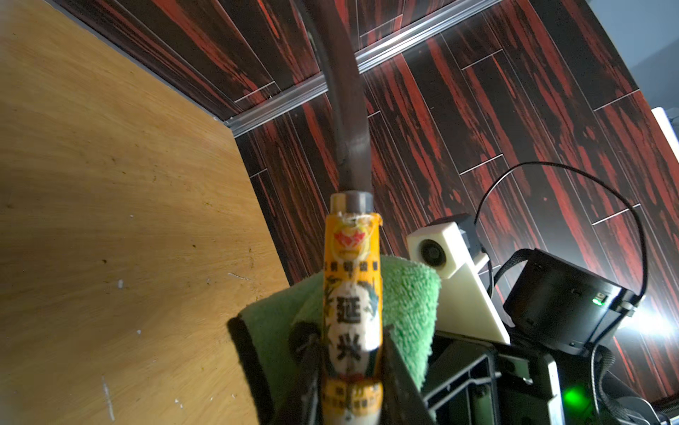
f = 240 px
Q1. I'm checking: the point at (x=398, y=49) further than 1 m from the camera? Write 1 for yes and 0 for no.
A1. 0

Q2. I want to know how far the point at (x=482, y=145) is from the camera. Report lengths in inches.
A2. Close to 23.3 in.

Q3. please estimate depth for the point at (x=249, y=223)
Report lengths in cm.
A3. Looks like 50.4 cm.

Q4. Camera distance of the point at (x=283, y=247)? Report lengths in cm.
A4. Roughly 62.2 cm.

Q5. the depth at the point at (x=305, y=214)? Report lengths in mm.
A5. Roughly 622 mm.

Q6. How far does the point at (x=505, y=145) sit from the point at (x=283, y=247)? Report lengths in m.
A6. 0.604 m

